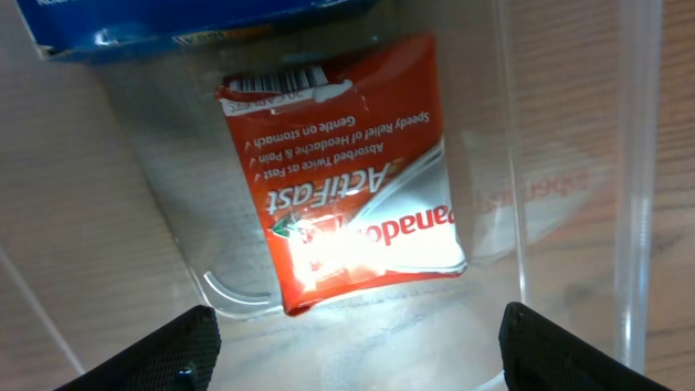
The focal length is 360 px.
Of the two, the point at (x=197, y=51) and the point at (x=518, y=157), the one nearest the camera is the point at (x=197, y=51).
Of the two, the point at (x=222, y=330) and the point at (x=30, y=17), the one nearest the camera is the point at (x=30, y=17).
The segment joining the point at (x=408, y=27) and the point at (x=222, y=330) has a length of 157 millimeters.
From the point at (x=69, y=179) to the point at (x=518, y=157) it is 187 millimeters.
